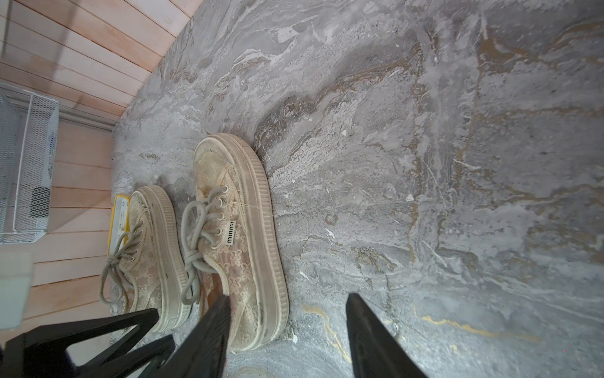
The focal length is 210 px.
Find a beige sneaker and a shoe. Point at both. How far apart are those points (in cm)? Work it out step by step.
Beige sneaker: pixel (145, 265), depth ≈ 33.5 cm
Shoe: pixel (229, 244), depth ≈ 22.5 cm
Difference across the image ≈ 17.5 cm
Depth difference = 33.5 − 22.5 = 11.0 cm
Straight-line distance = √(difference across the image² + depth difference²) = √(17.5² + 11.0²) = 20.7 cm
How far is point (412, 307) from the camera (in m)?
0.175
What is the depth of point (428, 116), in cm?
18.1
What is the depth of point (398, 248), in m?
0.186
